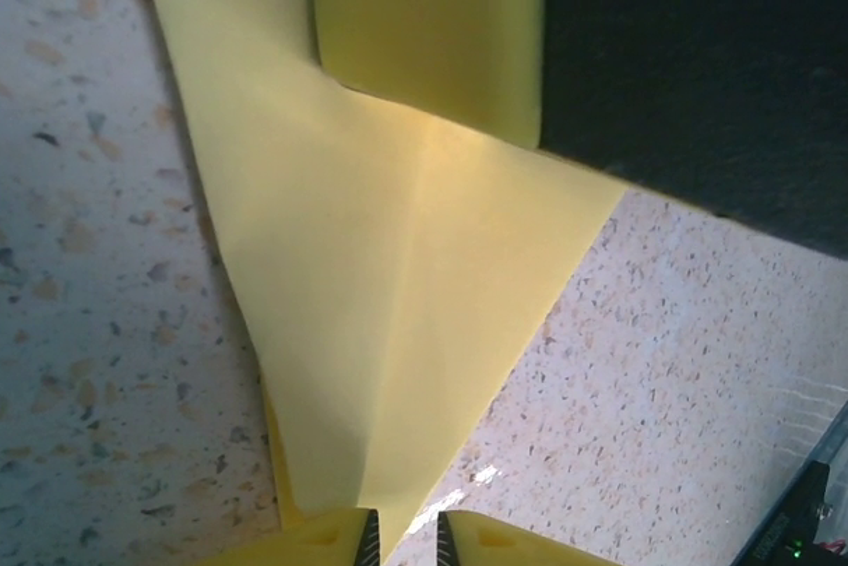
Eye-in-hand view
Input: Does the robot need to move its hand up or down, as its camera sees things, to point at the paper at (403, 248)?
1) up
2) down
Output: 1
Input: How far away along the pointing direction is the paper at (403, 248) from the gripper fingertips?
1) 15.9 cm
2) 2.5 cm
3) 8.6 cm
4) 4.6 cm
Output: 2
